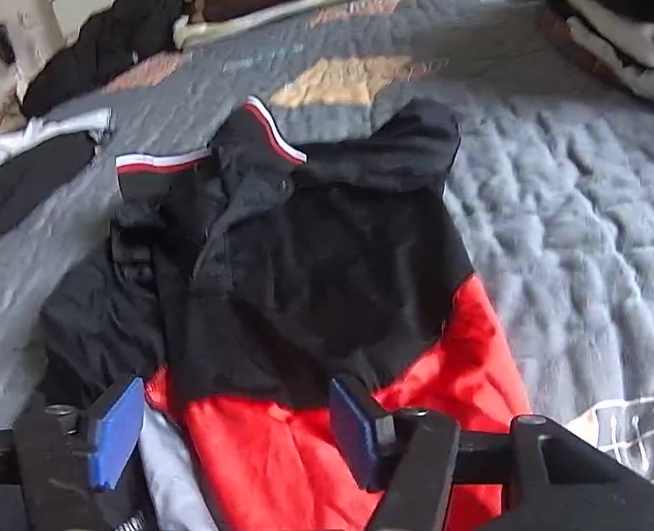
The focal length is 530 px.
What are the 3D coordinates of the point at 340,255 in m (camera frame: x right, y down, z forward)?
(0.011, -0.008, 0.421)

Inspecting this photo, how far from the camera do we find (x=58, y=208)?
68.1 cm

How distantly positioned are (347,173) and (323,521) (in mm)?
335

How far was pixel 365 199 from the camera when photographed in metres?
0.46

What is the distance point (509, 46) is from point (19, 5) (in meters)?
1.86

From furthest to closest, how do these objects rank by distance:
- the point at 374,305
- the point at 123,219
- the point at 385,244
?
1. the point at 123,219
2. the point at 385,244
3. the point at 374,305

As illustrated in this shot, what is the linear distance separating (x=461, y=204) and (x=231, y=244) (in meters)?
0.19

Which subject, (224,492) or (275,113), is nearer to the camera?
(224,492)

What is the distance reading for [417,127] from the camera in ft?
1.70

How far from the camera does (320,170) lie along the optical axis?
526mm

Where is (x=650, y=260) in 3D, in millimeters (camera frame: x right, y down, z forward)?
(218, -3, 316)

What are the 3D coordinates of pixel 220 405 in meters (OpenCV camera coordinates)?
(-0.062, 0.084, 0.311)

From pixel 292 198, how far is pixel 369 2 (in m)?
0.84

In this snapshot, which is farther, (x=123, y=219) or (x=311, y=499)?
(x=123, y=219)

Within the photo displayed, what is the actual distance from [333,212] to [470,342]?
20.2cm

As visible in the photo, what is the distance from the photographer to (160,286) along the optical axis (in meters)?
0.43

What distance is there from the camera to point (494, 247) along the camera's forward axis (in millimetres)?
382

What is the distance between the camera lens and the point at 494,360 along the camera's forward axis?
0.936 feet

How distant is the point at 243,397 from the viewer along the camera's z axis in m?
0.31

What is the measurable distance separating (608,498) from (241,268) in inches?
14.80

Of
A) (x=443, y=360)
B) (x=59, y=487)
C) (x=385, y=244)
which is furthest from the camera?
(x=385, y=244)

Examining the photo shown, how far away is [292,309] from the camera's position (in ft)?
1.24

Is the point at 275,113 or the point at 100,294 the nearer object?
the point at 100,294
